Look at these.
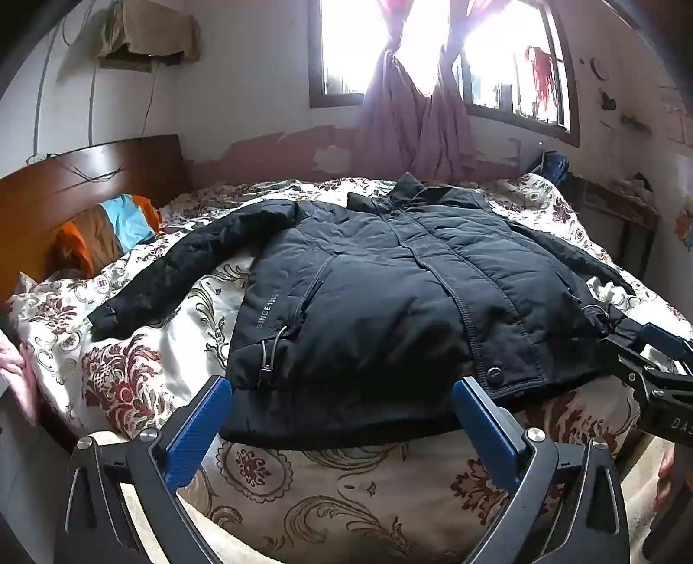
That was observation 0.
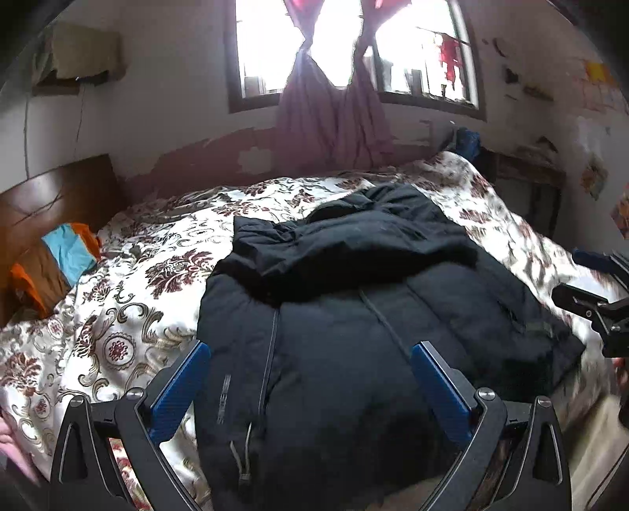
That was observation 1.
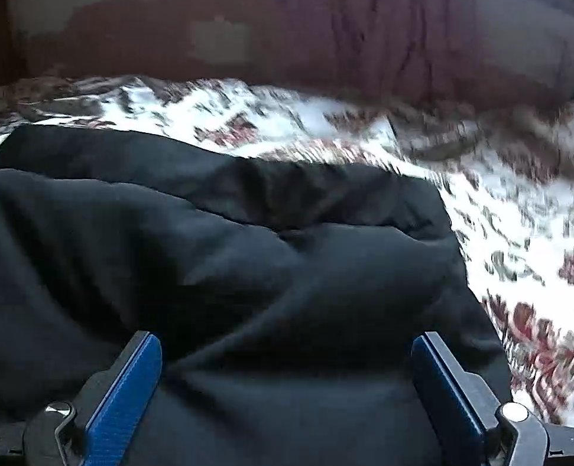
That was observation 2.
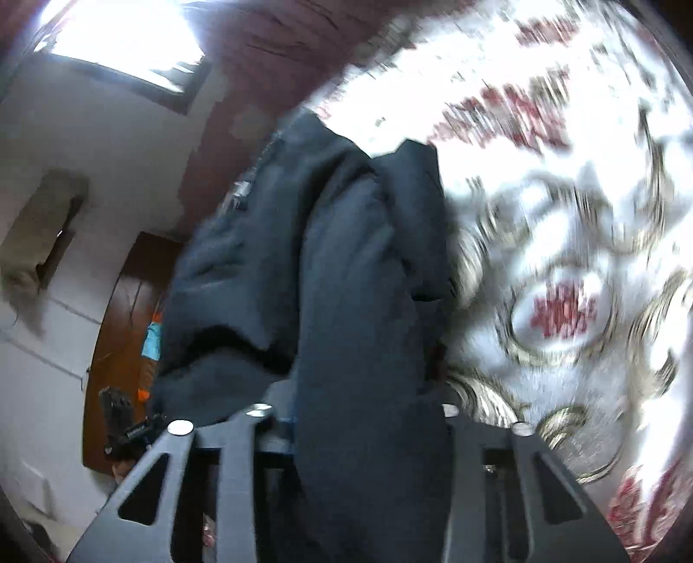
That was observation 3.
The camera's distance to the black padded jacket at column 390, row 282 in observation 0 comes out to 23.0 centimeters.
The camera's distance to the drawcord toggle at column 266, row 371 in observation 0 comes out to 18.9 centimeters.
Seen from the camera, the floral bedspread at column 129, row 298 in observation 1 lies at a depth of 33.7 centimeters.
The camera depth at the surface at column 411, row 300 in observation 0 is 20.1 centimeters.
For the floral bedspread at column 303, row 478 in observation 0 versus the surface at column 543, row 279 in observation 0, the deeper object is the surface at column 543, row 279 in observation 0.
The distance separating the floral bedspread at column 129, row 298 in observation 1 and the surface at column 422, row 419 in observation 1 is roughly 44.6 centimeters.
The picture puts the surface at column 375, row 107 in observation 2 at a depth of 83.9 centimeters.
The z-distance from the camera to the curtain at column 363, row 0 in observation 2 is 85.2 centimeters.
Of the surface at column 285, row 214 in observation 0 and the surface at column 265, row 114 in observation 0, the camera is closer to the surface at column 285, row 214 in observation 0.
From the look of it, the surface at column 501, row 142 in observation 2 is 78.4 centimeters from the camera.
